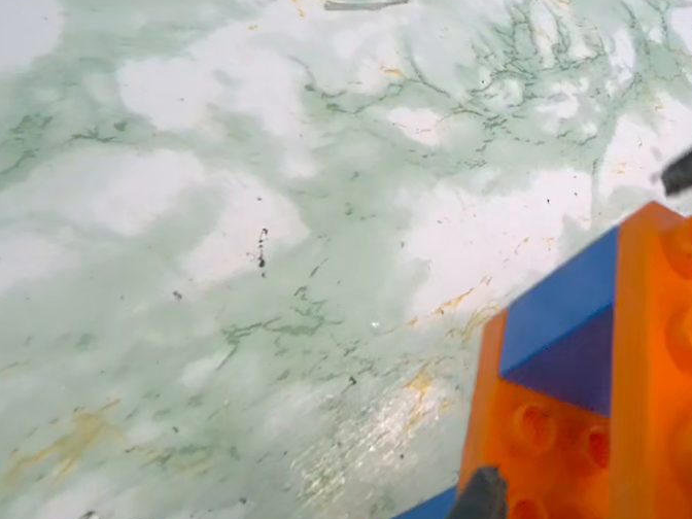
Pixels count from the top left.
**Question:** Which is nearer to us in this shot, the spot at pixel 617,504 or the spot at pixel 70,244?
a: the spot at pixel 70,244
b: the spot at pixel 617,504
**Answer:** b

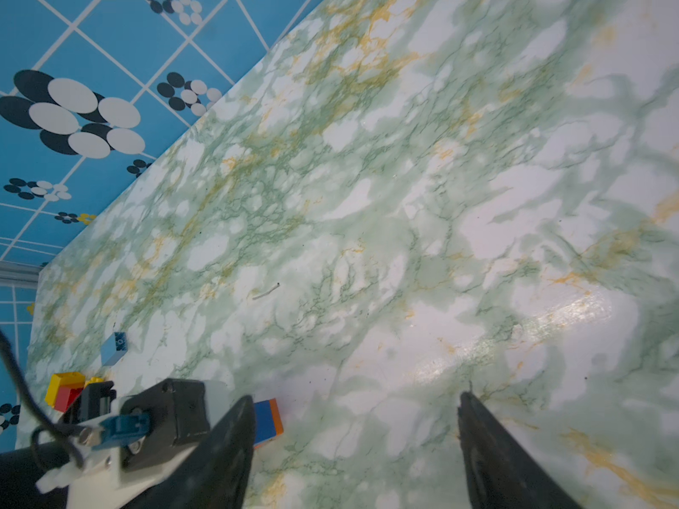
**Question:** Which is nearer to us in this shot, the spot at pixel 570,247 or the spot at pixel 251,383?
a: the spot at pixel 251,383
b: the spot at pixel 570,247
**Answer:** b

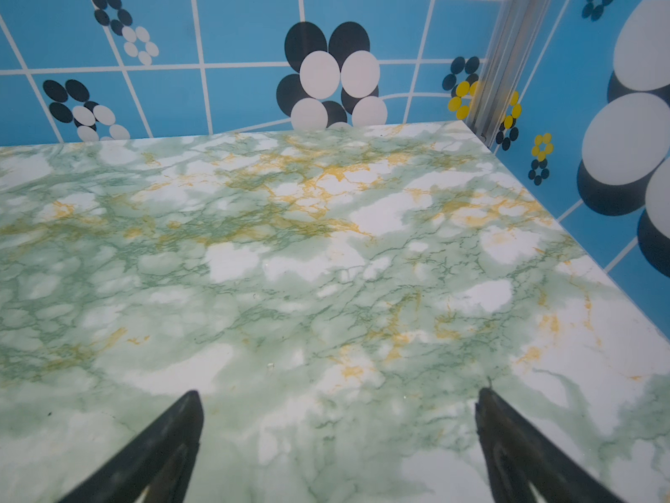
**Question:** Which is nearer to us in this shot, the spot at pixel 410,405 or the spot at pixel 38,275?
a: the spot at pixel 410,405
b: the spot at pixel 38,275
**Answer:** a

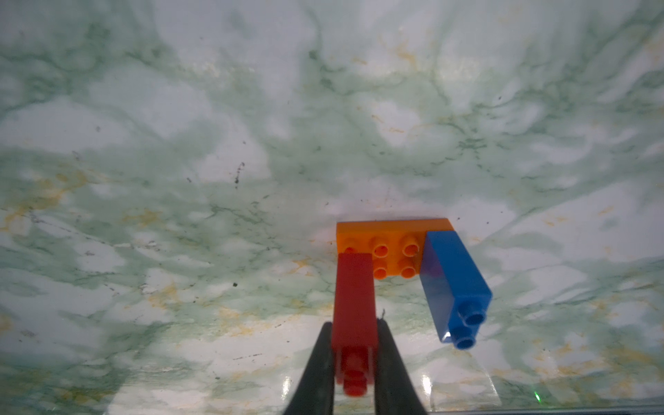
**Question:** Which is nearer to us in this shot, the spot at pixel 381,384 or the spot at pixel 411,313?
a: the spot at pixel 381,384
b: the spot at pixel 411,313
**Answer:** a

